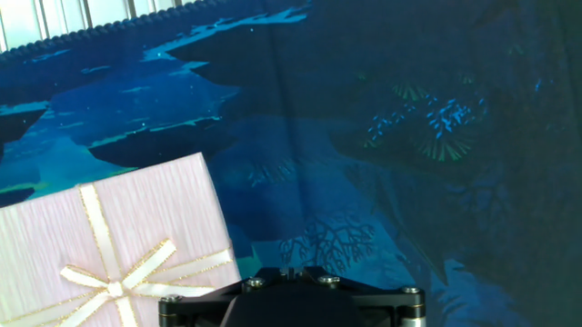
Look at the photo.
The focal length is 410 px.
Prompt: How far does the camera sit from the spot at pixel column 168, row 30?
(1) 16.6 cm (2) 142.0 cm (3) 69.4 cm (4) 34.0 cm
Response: (4) 34.0 cm

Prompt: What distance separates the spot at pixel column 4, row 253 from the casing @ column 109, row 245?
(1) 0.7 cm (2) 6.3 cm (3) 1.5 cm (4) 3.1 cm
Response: (2) 6.3 cm

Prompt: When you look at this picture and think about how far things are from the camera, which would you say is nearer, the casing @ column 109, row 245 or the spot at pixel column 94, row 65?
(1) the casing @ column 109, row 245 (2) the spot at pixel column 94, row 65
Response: (1) the casing @ column 109, row 245

